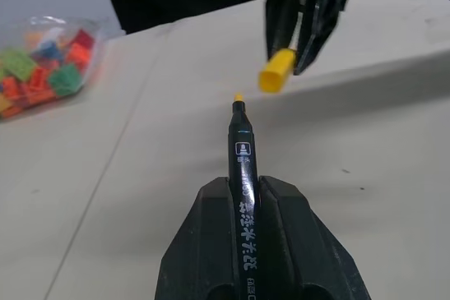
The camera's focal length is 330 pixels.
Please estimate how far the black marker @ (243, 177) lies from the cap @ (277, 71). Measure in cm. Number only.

6.4

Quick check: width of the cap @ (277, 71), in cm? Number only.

1.1

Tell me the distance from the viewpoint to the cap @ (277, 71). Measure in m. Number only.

0.137

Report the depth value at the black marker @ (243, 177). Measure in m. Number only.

0.093

